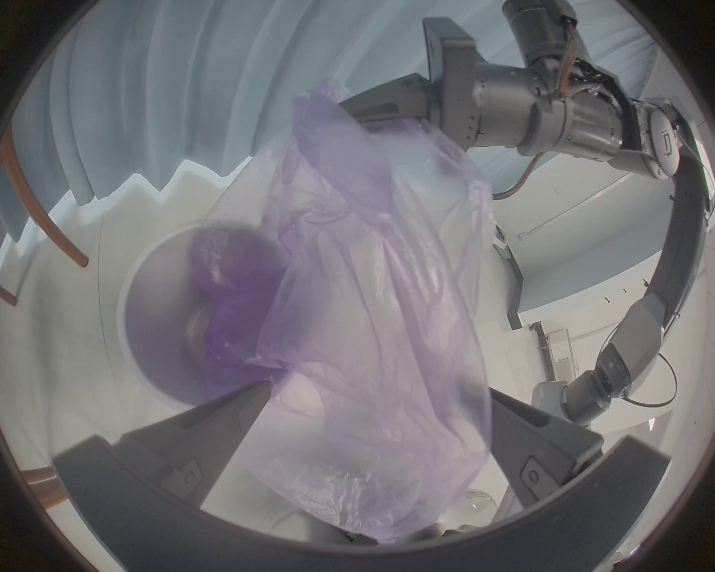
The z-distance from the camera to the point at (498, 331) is 1096 mm.
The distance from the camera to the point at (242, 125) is 353 mm.
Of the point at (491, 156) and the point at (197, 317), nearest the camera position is the point at (197, 317).
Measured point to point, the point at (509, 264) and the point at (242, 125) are 2689 mm apart.
